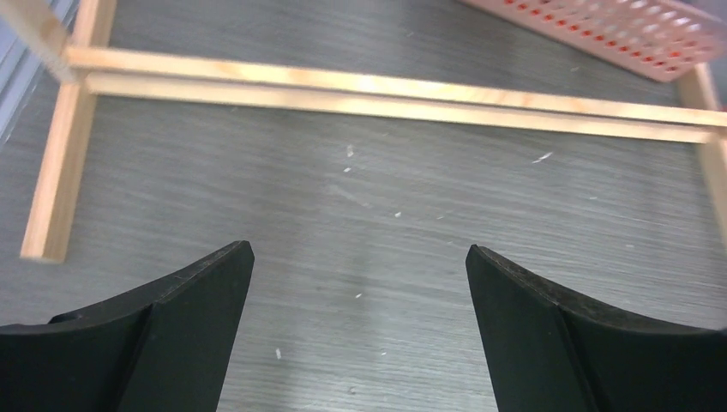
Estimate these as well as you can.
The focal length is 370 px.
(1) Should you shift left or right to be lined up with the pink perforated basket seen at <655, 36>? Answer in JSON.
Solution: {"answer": "right"}
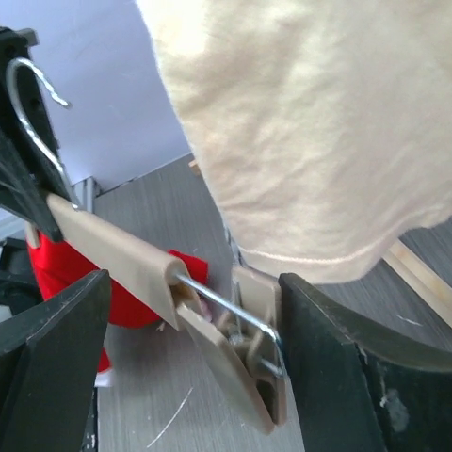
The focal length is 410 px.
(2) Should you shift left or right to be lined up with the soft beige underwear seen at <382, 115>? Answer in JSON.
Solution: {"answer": "right"}
